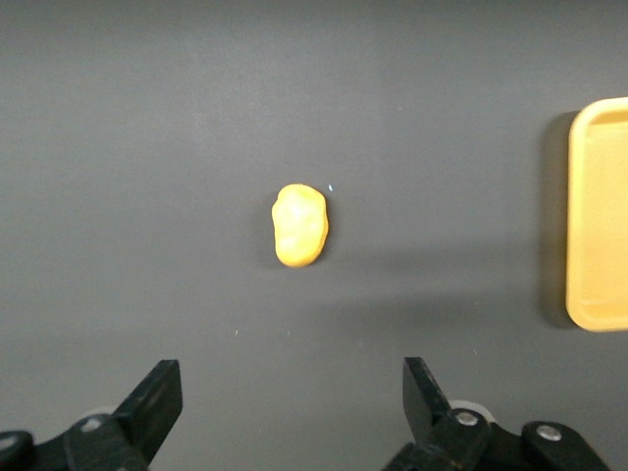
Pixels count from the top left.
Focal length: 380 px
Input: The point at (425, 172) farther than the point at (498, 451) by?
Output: Roughly 343 millimetres farther from the camera.
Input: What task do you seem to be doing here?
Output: Possibly picking up the yellow lump and putting it in the tray
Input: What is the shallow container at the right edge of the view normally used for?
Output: It is normally used for holding or carrying small items.
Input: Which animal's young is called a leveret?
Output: A hare
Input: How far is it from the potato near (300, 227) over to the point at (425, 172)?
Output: 161 millimetres or so.
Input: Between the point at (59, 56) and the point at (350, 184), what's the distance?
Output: 364 millimetres or so.
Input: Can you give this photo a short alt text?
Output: Yellow lump and yellow tray on a grey surface
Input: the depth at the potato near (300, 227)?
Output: Maybe 409 millimetres.
